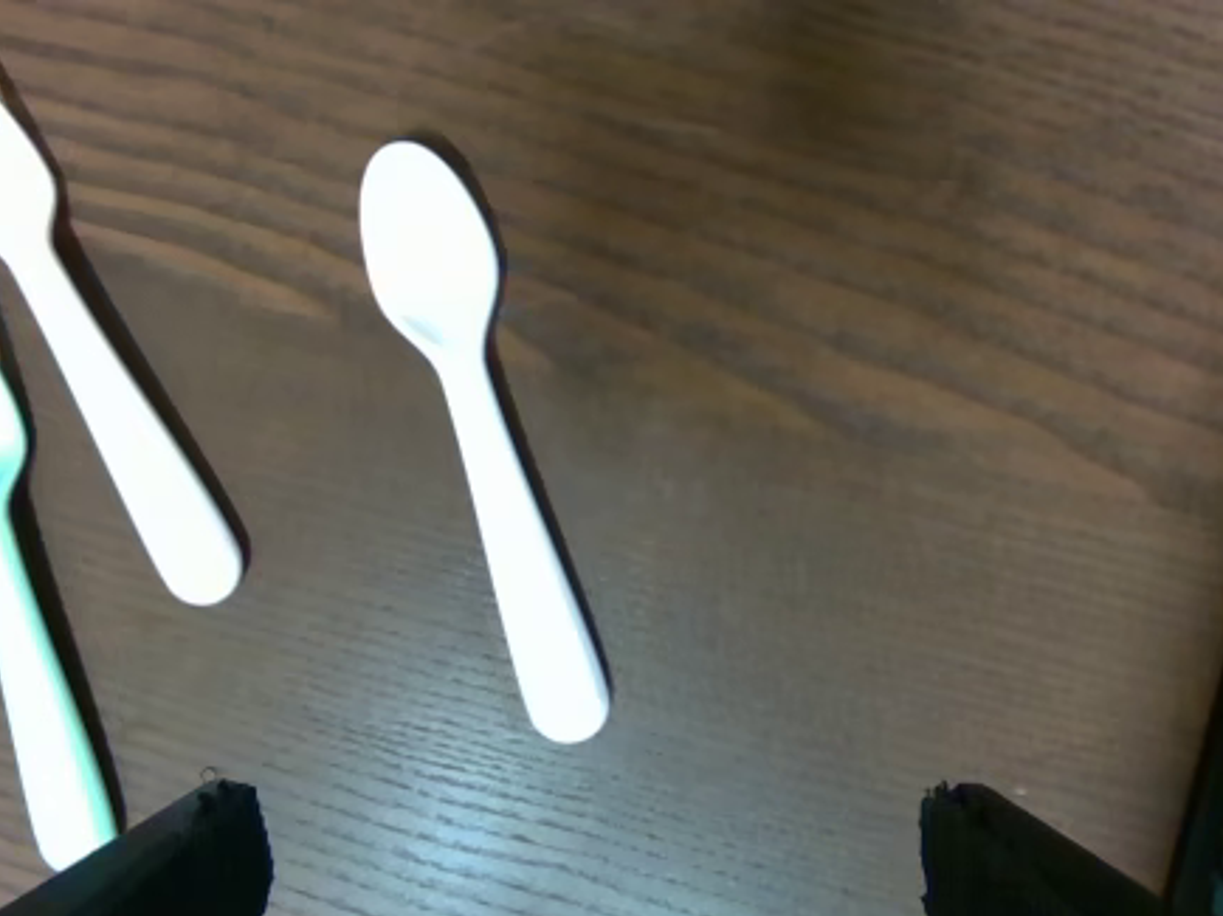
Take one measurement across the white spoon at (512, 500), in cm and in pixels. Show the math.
Actual span ~ 16.1 cm
Opposite edges: (394, 145), (590, 734)
Apparent span = sqrt((590 - 394)**2 + (734 - 145)**2) = 621 px
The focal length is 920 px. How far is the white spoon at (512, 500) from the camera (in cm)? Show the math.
Distance from the camera = focal length * actual span / apparent span = 920 * 16.1 / 621 = 23.9 cm
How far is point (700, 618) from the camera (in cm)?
24.7
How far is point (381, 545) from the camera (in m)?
0.249
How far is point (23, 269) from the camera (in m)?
0.242
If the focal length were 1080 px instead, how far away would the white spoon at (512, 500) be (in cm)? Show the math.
Distance from the camera = focal length * actual span / apparent span = 1080 * 16.1 / 621 = 28.0 cm
